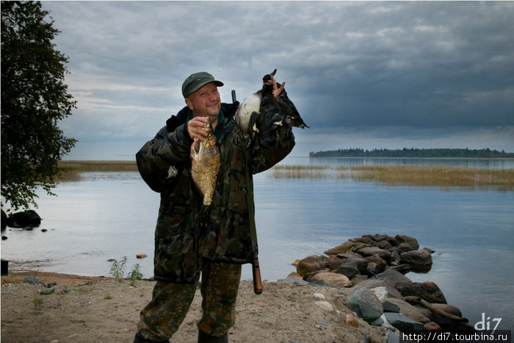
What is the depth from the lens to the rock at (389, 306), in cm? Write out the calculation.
Edge pixels: (382, 306), (399, 307)
True size parallel to the image plane ≈ 33.7 cm
Apparent size = √((399 − 382)² + (307 − 306)²) = 17 px
Focal length ≈ 470 px
Distance = focal length × true size / apparent size = 470 × 33.7 / 17 = 931.7 cm
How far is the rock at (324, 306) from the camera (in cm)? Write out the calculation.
Edge pixels: (314, 302), (333, 310)
True size parallel to the image plane ≈ 32.8 cm
Apparent size = √((333 − 314)² + (310 − 302)²) = 21 px
Distance = focal length × true size / apparent size = 470 × 32.8 / 21 = 734.1 cm
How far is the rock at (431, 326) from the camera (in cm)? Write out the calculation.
Edge pixels: (423, 326), (440, 326)
True size parallel to the image plane ≈ 34.4 cm
Apparent size = 440 − 423 = 17 px
Distance = focal length × true size / apparent size = 470 × 34.4 / 17 = 951.1 cm
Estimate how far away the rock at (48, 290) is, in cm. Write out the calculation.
Edge pixels: (39, 293), (55, 288)
True size parallel to the image plane ≈ 27.6 cm
Apparent size = √((55 − 39)² + (293 − 288)²) = 17 px
Distance = focal length × true size / apparent size = 470 × 27.6 / 17 = 763.1 cm
